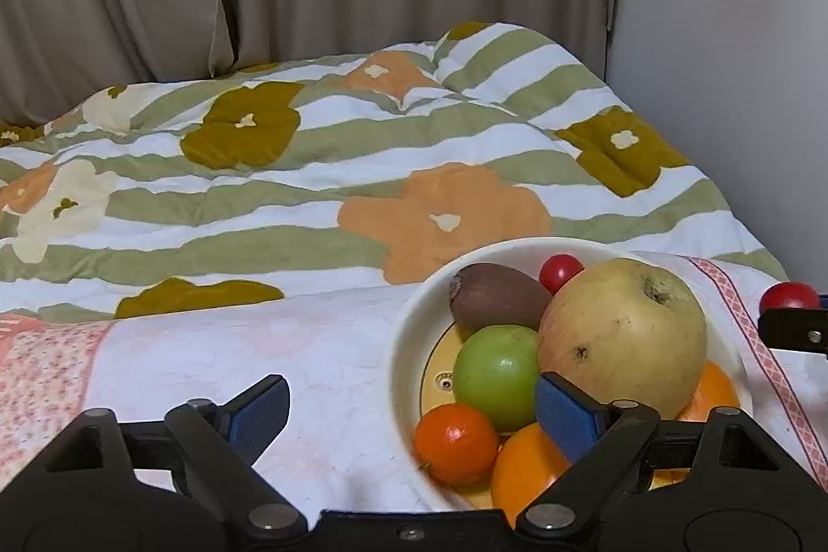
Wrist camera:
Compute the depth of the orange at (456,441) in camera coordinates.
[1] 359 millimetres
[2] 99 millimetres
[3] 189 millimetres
3
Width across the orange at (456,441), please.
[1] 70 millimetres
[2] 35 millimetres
2
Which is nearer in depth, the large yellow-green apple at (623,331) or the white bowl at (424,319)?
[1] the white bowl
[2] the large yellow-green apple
2
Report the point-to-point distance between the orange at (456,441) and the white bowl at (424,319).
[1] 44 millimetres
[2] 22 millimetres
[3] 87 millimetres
3
